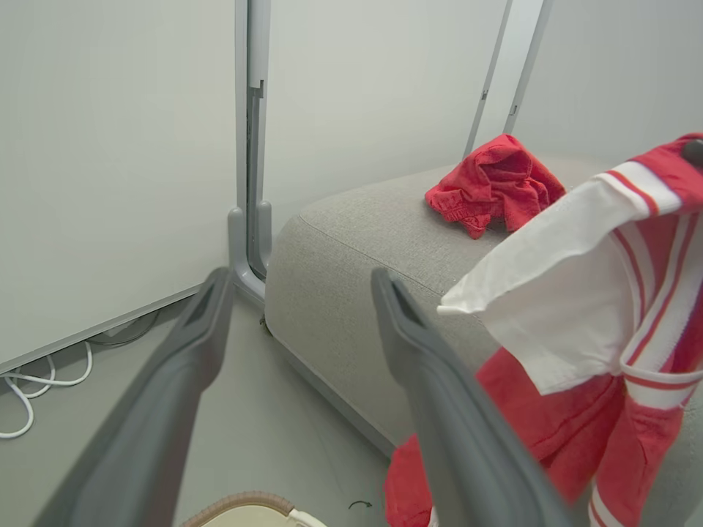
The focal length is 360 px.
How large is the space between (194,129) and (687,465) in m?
0.761

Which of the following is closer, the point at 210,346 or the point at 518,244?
the point at 210,346

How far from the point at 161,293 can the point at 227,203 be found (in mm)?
235

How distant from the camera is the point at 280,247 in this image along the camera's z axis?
22.47 inches

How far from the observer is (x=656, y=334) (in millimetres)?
179

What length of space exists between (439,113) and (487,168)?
2.976 ft

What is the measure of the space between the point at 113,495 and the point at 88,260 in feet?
2.192

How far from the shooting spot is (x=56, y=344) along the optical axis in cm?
58.1

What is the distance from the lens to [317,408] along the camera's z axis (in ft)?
2.131

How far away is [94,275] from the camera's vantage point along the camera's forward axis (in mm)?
585

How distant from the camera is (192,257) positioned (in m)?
0.734

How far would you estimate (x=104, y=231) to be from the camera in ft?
1.865

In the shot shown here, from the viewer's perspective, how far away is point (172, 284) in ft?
2.364

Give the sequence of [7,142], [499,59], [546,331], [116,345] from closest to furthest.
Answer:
[546,331] → [7,142] → [116,345] → [499,59]

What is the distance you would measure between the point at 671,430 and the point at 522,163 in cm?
33.5

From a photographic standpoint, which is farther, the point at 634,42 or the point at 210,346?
the point at 634,42

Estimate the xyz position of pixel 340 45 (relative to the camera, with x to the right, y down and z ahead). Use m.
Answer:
(-0.025, -0.495, 0.789)

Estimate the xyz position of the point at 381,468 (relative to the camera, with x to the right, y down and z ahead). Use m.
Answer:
(0.047, 0.319, 0.571)

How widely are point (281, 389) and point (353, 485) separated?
0.682 ft

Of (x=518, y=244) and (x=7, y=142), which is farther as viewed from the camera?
(x=7, y=142)

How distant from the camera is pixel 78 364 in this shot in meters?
0.636

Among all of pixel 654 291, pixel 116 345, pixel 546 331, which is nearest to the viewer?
pixel 654 291

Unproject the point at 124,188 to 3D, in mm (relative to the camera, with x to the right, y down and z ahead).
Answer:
(-386, -128, 565)
